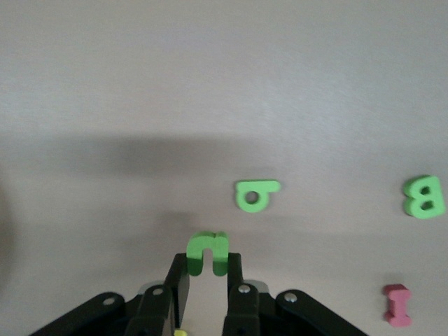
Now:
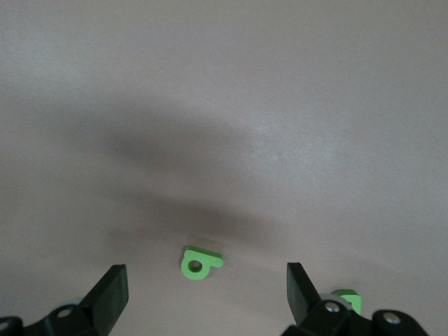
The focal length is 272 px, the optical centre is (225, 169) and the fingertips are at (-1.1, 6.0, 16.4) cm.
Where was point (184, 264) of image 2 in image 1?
[240, 199]
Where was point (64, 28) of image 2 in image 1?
out of view
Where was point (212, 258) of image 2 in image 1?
[267, 184]
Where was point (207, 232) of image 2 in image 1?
[253, 161]
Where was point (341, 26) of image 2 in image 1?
out of view
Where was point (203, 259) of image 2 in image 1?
[258, 187]
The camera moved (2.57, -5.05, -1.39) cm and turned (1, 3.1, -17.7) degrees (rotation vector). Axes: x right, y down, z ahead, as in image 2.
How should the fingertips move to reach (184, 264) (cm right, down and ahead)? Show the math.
Match in image 1: (240, 199)
Lens distortion: small
Without the rotation = (240, 199) rotated by (-1, -3.1, 17.7) degrees = (215, 205)
Disparity in y = 205 - 264 = -59 px
Pixels from centre = 205 - 169 = 36 px
Depth = (focal length * move down - pixels from centre * move ahead) / disparity = (272 * (-5.05) - 36 * (-1.39)) / (-59) = (-1373.6 - (-50.04)) / (-59) = -1323.56 / (-59) = 22.4 cm
Right of the camera = (x - centre x) * depth / focal length = (184 - 225) * 22.4 / 272 = -3.4 cm
Down from the camera = (y - centre y) * depth / focal length = (264 - 169) * 22.4 / 272 = 7.8 cm
Offset = (right, down, depth) - fingertips = (-3.4, 7.8, 22.4) - (-1.1, 6.0, 16.4) = (-2.3, 1.8, 6.0) cm
Between the fingers? no
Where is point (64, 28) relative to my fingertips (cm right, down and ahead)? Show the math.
Match in image 1: out of view, so can't triangulate
Depth: about 20.6 cm
Right of the camera: about -12.4 cm
Down from the camera: about -10.8 cm
Offset = (right, down, depth) - fingertips = (-12.4, -10.8, 20.6) - (-1.1, 6.0, 16.4) = (-11.3, -16.8, 4.2) cm
Between the fingers? no
